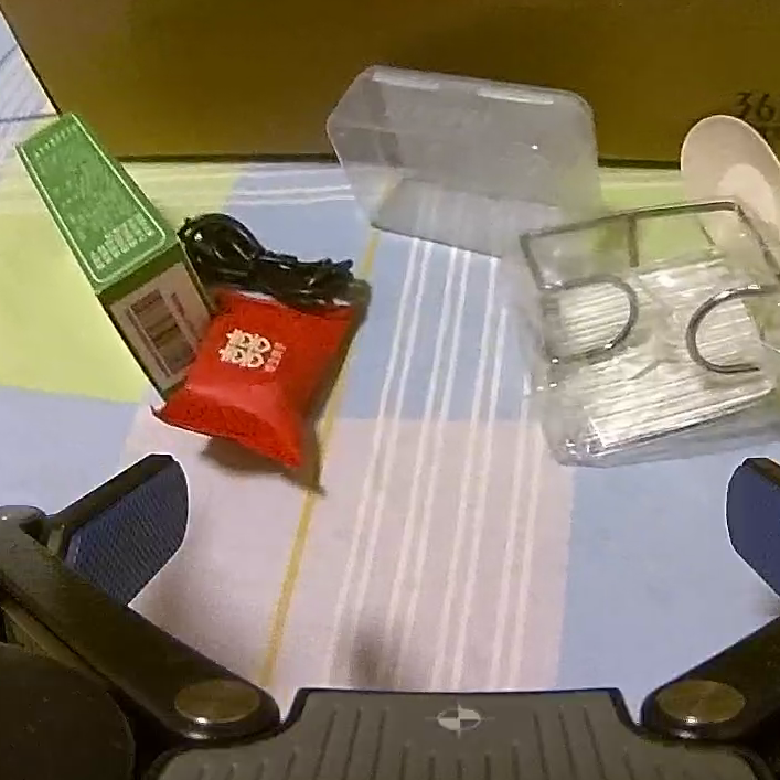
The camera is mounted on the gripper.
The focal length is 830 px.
Assuming grippers parked at each side edge of the image and the closer one picks things up, will the right gripper pick up the red candy at pixel (267, 358)?
No.

Should a person facing the camera turn right to look at the red candy at pixel (267, 358)?
Yes.

